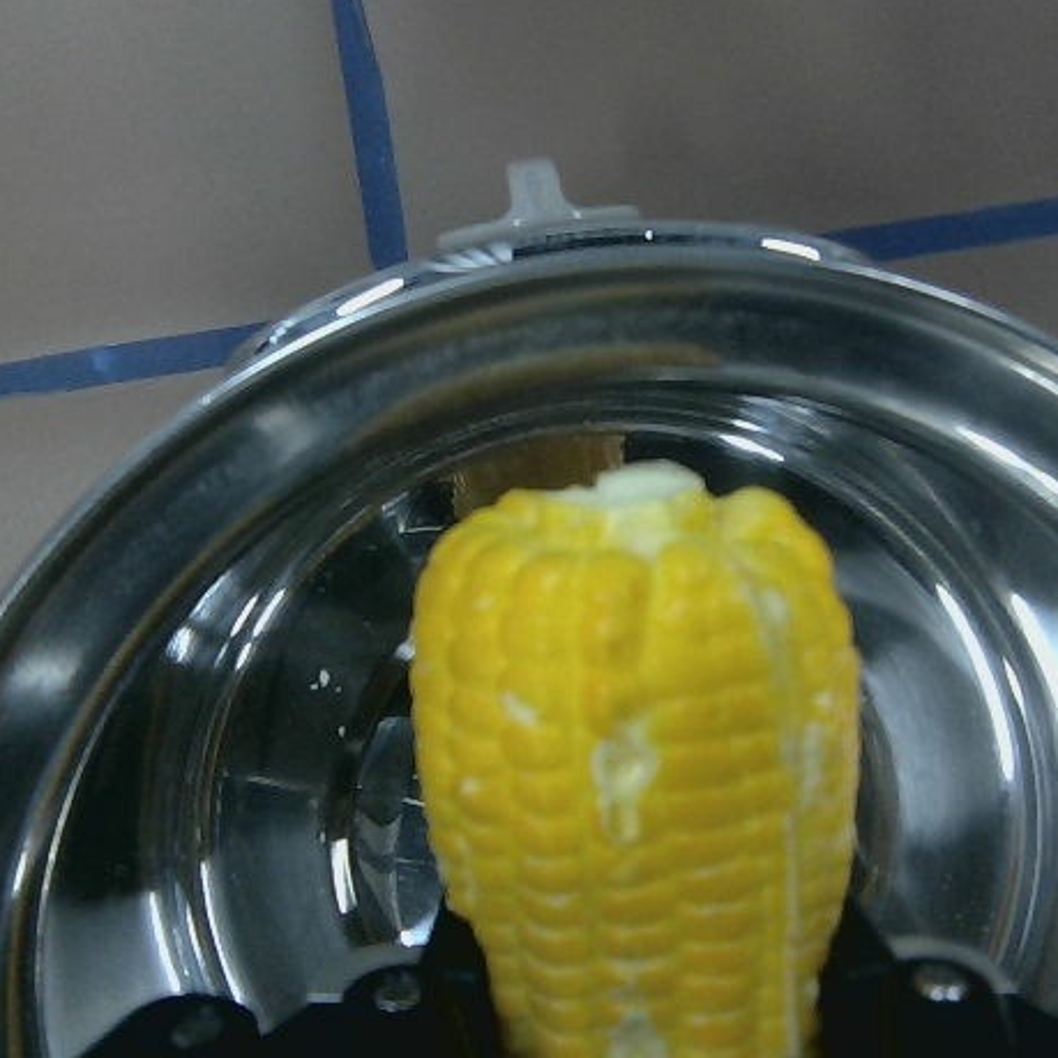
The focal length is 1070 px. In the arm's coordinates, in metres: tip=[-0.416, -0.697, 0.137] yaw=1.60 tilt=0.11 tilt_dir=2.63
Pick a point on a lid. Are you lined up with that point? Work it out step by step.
Lid: pixel (160, 803)
Spot straight below the gripper: (635, 892)
Gap right in the picture: about -0.088 m
Gap up in the picture: about 0.000 m
Picture right, in the arm's axes = (cos(yaw), sin(yaw)) = (cos(1.60), sin(1.60)) = (-0.029, 1.000)
Picture up, in the arm's axes = (-sin(yaw), cos(yaw)) = (-1.000, -0.029)
Move = gap right * picture right + gap up * picture up = -0.088 * (-0.029, 1.000) + 0.000 * (-1.000, -0.029) = (0.003, -0.088) m
New position = tip + move = (-0.416, -0.697) + (0.003, -0.088) = (-0.413, -0.785) m
Length of the move = sqrt(0.003^2 + (-0.088)^2) = 0.088 m
Lined up (within 0.02 m)? 0.088 >= 0.02, so no
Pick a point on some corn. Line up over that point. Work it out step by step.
Corn: pixel (635, 664)
Spot straight below the gripper: (635, 892)
Gap right in the picture: about -0.006 m
Gap up in the picture: about 0.043 m
Picture right, in the arm's axes = (cos(yaw), sin(yaw)) = (cos(1.60), sin(1.60)) = (-0.029, 1.000)
Picture up, in the arm's axes = (-sin(yaw), cos(yaw)) = (-1.000, -0.029)
Move = gap right * picture right + gap up * picture up = -0.006 * (-0.029, 1.000) + 0.043 * (-1.000, -0.029) = (-0.043, -0.007) m
New position = tip + move = (-0.416, -0.697) + (-0.043, -0.007) = (-0.459, -0.704) m
Length of the move = sqrt((-0.043)^2 + (-0.007)^2) = 0.044 m
Lined up before the move (within 0.02 m)? 0.044 >= 0.02, so no
